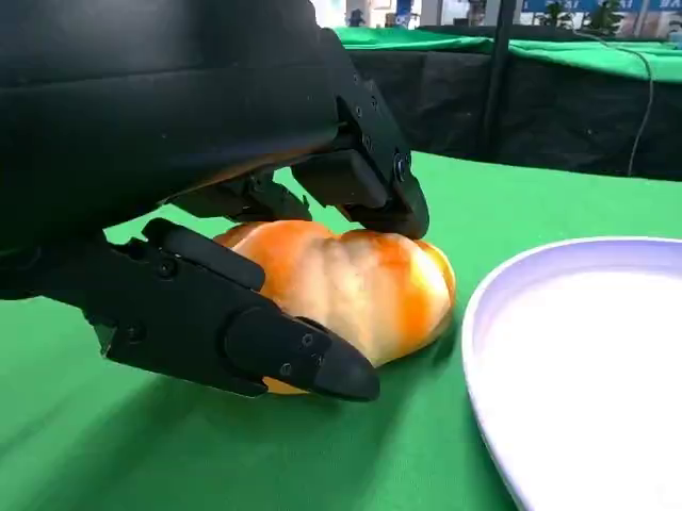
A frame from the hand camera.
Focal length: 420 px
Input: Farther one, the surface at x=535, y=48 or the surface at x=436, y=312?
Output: surface at x=535, y=48
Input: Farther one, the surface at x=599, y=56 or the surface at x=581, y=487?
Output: surface at x=599, y=56
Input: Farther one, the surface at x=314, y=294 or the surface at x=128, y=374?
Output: surface at x=128, y=374
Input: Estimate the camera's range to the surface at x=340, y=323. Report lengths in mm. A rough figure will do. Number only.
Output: 130
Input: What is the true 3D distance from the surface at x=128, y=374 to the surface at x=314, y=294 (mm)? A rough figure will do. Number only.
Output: 80
